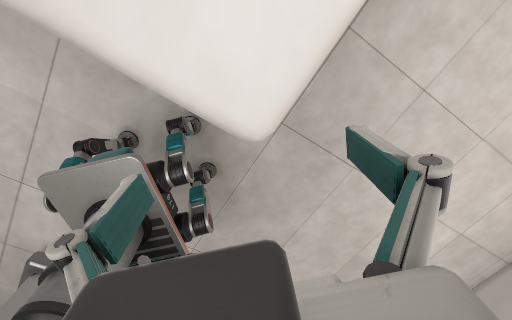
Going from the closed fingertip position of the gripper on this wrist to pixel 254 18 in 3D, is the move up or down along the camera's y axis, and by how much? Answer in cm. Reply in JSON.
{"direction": "up", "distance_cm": 23.3}

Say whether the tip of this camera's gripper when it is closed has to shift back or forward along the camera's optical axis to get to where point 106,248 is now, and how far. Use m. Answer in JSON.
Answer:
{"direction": "back", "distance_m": 0.049}

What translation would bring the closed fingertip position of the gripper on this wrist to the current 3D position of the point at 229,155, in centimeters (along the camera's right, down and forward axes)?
(-13.3, -2.7, 110.6)

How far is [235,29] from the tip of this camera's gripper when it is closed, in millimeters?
314

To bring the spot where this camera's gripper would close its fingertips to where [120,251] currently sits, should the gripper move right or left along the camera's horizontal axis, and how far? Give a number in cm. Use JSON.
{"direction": "left", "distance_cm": 6.7}

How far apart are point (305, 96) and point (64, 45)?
41.83 inches

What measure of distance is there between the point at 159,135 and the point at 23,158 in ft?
2.31

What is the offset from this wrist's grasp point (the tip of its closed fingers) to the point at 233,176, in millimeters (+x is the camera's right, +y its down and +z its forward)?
(-117, 88, 1165)

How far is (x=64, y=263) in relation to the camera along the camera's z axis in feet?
0.36

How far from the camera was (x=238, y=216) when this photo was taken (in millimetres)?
1466

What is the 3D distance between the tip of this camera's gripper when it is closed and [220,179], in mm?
1189

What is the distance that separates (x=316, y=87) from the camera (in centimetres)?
114.3

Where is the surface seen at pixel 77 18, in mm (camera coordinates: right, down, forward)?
(-280, -222, 379)

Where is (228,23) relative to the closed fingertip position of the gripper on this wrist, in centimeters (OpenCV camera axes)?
(-3.7, -22.6, 22.0)

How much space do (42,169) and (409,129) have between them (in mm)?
1928

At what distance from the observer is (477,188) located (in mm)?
1471

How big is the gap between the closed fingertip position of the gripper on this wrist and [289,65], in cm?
31.4

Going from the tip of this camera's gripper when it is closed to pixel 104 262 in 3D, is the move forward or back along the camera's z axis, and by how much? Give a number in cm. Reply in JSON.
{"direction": "back", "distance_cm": 4.6}

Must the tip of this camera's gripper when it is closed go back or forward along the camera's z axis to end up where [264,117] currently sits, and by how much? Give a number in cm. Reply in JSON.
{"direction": "forward", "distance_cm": 29.9}

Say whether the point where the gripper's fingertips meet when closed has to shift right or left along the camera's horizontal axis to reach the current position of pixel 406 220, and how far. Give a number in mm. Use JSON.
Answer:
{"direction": "right", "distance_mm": 59}
